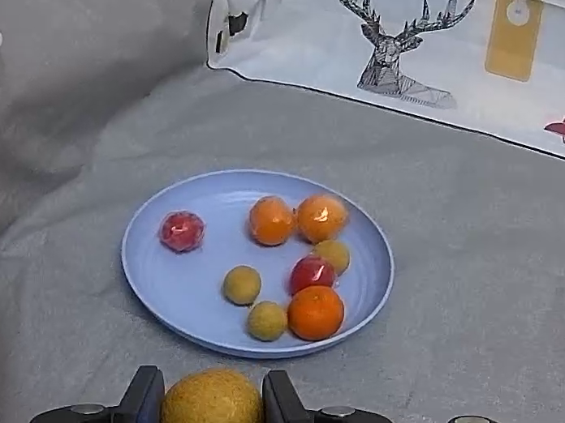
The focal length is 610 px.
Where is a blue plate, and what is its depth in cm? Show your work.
Pixel: (178, 288)
Edges: (122, 248), (392, 280)
Size in the image = sqrt((392 - 122)^2 + (280 - 248)^2) = 272 px
Real size: about 19.8 cm
Depth = focal length * real size / size in the image = 610 * 19.8 / 272 = 44.4 cm
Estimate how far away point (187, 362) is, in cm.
38.9
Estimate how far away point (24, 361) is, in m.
0.386
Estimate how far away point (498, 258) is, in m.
0.471
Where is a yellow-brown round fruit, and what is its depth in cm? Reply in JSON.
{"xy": [268, 318], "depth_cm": 39.2}
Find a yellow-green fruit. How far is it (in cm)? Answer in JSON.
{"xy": [213, 413], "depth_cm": 12.7}
